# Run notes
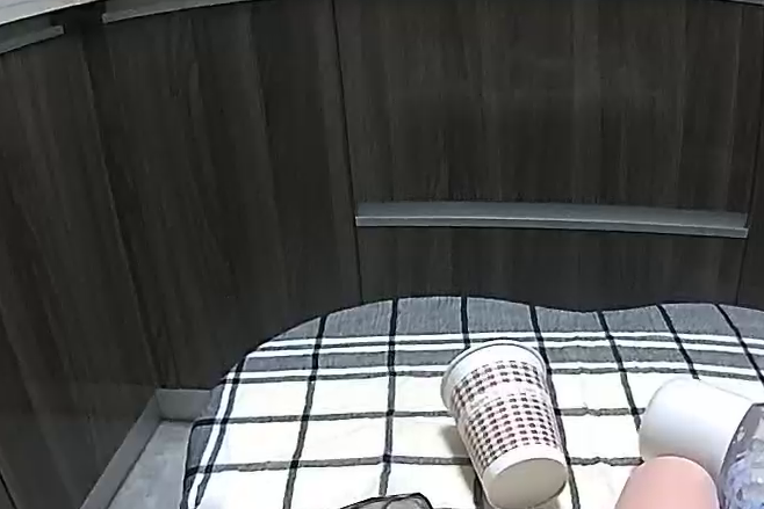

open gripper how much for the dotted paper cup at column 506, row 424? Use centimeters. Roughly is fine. 6 cm
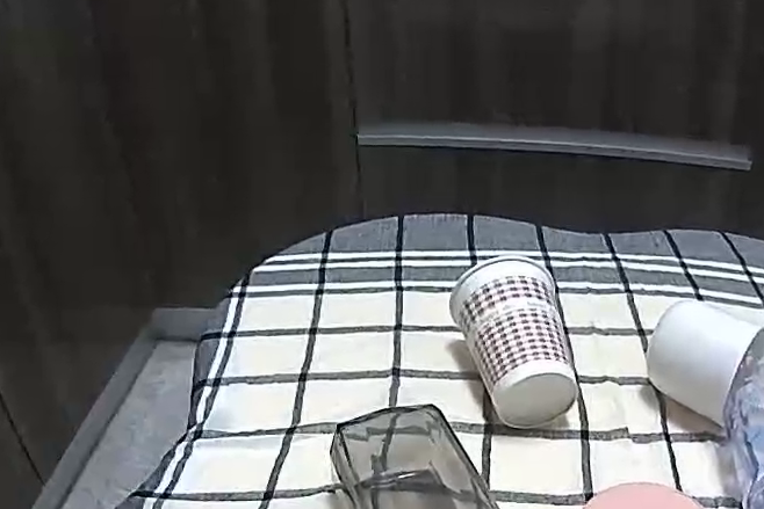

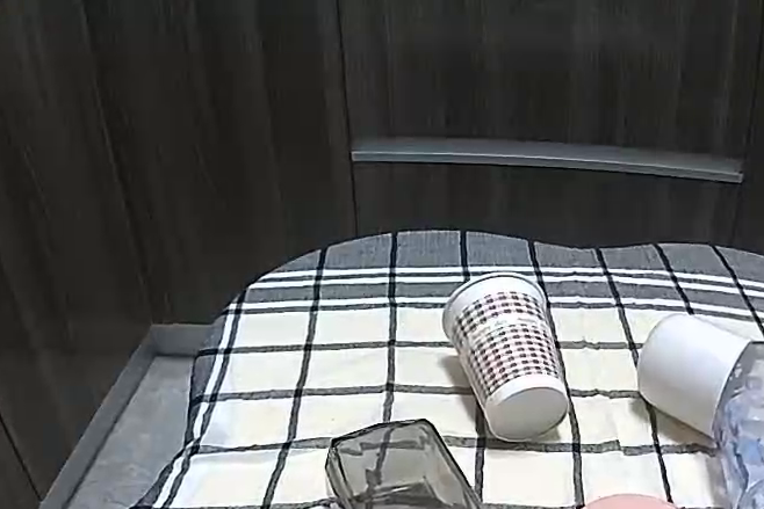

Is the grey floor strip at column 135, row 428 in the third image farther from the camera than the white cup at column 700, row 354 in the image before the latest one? yes
